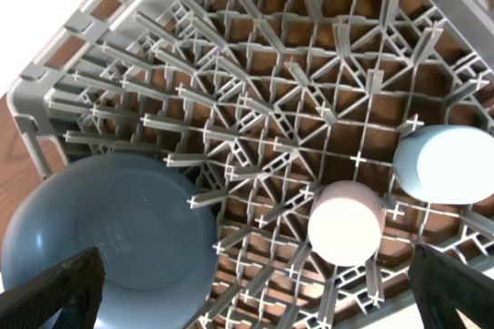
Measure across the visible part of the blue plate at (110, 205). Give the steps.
True size: about 18.1 cm
Edge pixels: (25, 200), (212, 280)
Apparent size = sqrt((212 - 25)^2 + (280 - 200)^2) = 203 px
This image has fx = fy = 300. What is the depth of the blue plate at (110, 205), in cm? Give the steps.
Depth = focal length * true size / apparent size = 300 * 18.1 / 203 = 26.7 cm
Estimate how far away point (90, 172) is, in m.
0.274
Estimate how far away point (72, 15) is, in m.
0.346
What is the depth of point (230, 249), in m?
0.390
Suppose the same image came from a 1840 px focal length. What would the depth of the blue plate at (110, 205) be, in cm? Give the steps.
Depth = focal length * true size / apparent size = 1840 * 18.1 / 203 = 164.1 cm
